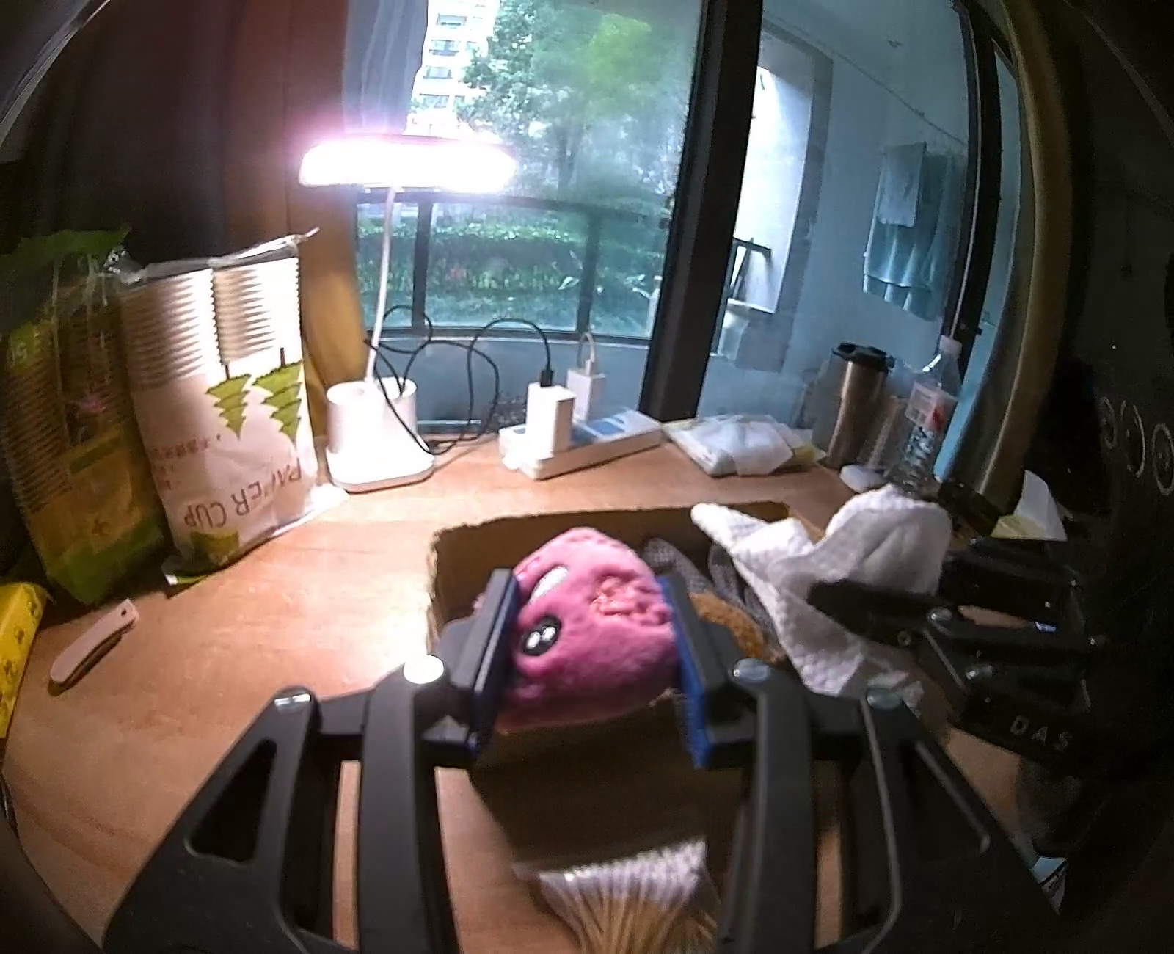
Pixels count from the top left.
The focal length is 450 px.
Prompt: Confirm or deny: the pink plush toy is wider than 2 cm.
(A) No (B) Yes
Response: (B) Yes

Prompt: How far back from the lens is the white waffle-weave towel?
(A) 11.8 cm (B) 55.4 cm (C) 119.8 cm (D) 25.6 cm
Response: (A) 11.8 cm

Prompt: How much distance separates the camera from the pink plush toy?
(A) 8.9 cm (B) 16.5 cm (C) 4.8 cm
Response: (A) 8.9 cm

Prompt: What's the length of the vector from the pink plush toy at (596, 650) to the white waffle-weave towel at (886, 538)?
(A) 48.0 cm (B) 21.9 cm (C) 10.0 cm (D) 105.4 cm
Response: (C) 10.0 cm

